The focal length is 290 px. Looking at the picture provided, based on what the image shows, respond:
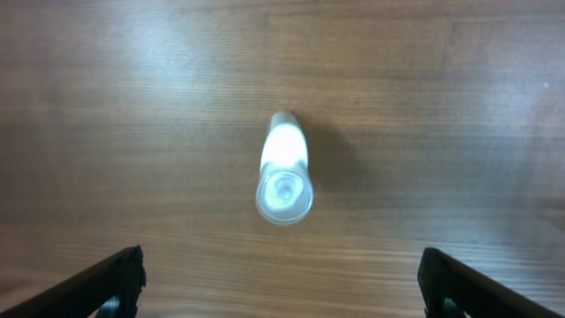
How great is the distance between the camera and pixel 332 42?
26.2 centimetres

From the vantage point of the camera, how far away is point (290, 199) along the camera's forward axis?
154 millimetres

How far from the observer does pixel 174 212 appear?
30.9 cm

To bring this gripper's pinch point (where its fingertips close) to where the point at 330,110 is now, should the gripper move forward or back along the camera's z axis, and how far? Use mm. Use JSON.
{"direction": "forward", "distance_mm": 183}

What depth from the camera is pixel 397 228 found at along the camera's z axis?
1.025ft

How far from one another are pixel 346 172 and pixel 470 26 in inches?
6.86

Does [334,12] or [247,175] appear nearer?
[334,12]

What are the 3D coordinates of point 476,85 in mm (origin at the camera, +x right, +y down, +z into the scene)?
(184, -71, 271)

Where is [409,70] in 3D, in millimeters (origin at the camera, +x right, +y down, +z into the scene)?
(118, -84, 267)

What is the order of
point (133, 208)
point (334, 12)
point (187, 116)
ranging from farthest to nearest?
1. point (133, 208)
2. point (187, 116)
3. point (334, 12)

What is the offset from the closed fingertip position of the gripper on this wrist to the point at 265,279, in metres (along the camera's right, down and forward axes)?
(-0.020, 0.105, 0.237)

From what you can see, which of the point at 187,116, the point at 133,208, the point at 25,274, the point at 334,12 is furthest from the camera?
the point at 25,274

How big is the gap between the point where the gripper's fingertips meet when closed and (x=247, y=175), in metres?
0.21

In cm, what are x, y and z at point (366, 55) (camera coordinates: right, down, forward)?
(7.7, -9.7, 26.4)

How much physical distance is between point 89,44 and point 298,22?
195 millimetres

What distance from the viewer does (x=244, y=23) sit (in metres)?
0.26

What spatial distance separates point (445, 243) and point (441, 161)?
9.7 centimetres

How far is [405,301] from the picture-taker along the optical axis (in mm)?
339

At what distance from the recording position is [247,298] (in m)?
0.34

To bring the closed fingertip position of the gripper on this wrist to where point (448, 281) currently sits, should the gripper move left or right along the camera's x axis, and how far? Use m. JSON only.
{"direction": "right", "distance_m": 0.046}

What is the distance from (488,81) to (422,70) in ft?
0.21

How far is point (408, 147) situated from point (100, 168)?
0.32 meters

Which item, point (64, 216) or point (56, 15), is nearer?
point (56, 15)

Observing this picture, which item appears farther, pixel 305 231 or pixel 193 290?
pixel 193 290

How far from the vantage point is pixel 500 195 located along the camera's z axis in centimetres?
30.1

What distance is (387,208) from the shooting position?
30.6cm

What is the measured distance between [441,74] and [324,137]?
4.89 inches
